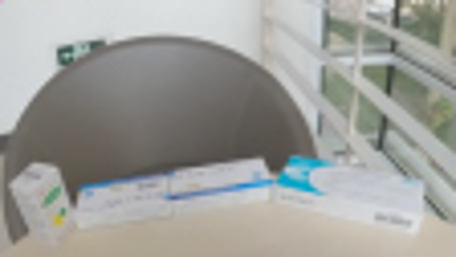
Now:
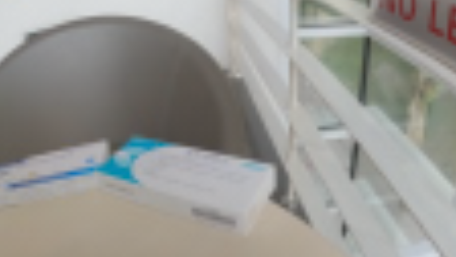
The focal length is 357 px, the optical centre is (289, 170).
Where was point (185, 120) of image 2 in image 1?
[255, 141]
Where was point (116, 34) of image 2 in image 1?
[185, 55]
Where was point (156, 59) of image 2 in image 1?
[227, 82]
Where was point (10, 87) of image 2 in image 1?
[71, 99]
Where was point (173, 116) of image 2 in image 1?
[242, 137]
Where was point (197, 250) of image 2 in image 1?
[386, 246]
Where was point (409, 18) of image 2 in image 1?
out of view
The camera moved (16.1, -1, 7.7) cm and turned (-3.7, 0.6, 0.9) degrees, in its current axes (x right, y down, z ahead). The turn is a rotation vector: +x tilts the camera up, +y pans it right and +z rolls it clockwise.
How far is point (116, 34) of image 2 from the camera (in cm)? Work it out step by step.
In image 1: (185, 55)
Lens distortion: too large to triangulate
Depth ≈ 82.4 cm
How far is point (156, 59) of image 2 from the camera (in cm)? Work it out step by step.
In image 1: (227, 82)
Lens distortion: too large to triangulate
Depth ≈ 85.0 cm
